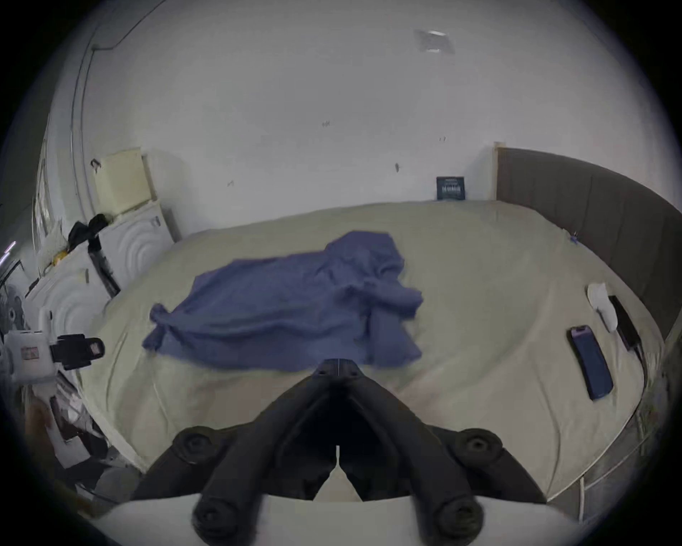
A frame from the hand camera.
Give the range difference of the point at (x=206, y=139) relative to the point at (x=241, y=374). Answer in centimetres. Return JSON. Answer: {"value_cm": 63.7}
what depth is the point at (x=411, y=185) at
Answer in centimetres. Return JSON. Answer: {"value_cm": 101.3}
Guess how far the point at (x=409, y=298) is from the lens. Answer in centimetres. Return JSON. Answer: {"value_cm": 31.2}
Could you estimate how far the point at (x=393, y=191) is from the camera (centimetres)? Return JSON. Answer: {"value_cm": 104.1}
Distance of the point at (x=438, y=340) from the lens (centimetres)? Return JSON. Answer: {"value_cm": 27.2}
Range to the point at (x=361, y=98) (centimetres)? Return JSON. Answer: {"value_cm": 78.5}
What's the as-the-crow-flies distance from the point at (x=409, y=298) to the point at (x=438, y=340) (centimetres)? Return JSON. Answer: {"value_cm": 8.1}
